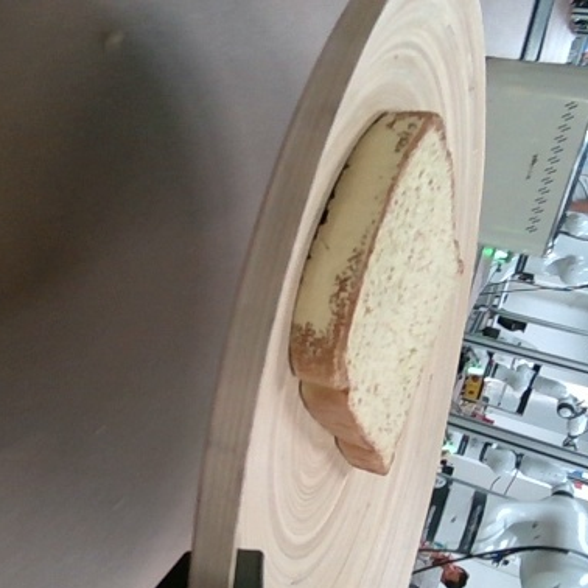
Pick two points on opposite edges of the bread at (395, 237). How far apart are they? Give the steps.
True span ~ 9.4 cm
Edge pixels: (322, 427), (441, 120)
Span in pixels = sqrt((441 - 322)**2 + (427 - 120)**2) = 329 px
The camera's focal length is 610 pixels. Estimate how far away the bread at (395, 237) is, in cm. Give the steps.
Depth = focal length * true span / span in pixels = 610 * 9.4 / 329 = 17.4 cm
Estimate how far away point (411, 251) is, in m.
0.175
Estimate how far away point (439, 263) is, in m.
0.208
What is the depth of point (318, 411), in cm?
18.0
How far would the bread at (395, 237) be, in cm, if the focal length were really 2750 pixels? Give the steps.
Depth = focal length * true span / span in pixels = 2750 * 9.4 / 329 = 78.6 cm
